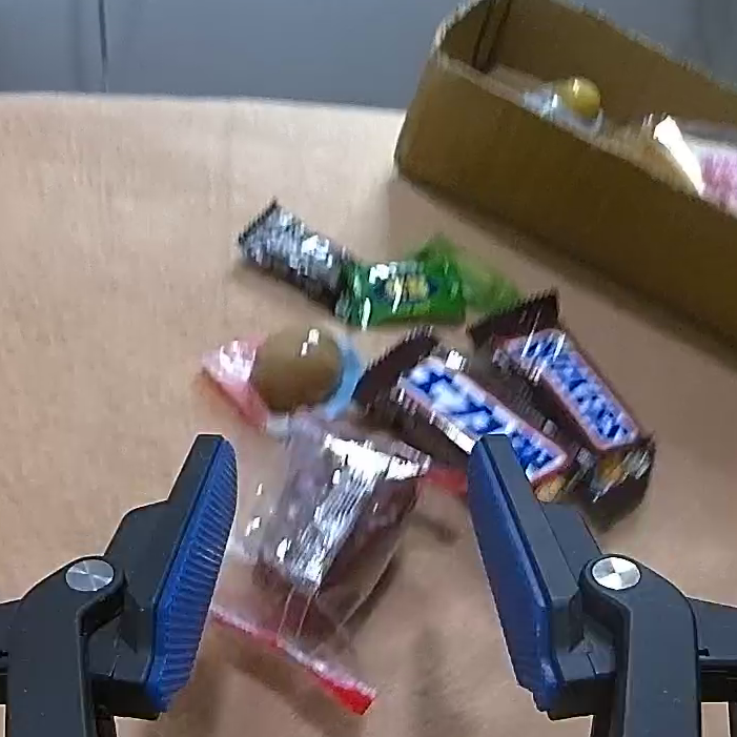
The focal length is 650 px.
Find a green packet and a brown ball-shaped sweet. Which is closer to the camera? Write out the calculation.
Green packet: at (403, 290), depth ≈ 23.3 cm
Brown ball-shaped sweet: at (298, 366), depth ≈ 19.1 cm
Compare the depths: 19.1 < 23.3
Answer: brown ball-shaped sweet
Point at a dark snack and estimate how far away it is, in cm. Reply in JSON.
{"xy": [525, 338], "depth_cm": 22.1}
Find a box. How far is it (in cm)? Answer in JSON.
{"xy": [618, 209], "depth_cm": 24.9}
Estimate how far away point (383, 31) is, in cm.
70.9
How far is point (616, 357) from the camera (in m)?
0.246
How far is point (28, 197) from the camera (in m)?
0.230
